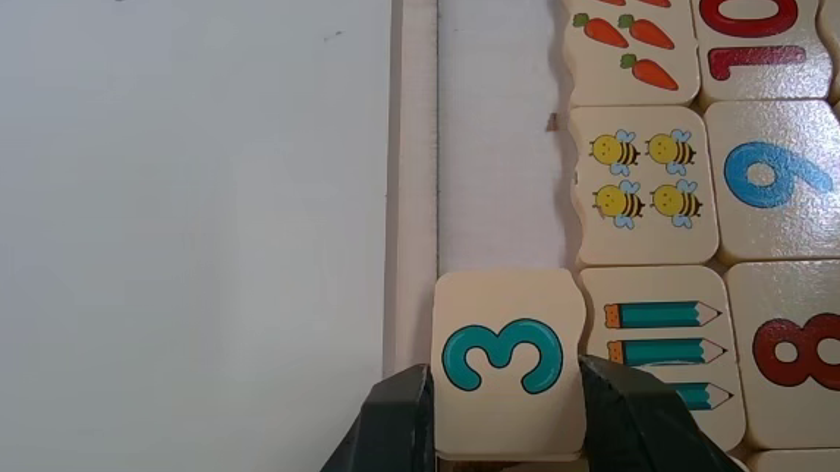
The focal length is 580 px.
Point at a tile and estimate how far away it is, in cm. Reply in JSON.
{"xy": [820, 389], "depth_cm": 10.5}
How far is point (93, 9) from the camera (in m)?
0.143
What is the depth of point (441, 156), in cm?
12.7
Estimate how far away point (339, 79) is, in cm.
13.5
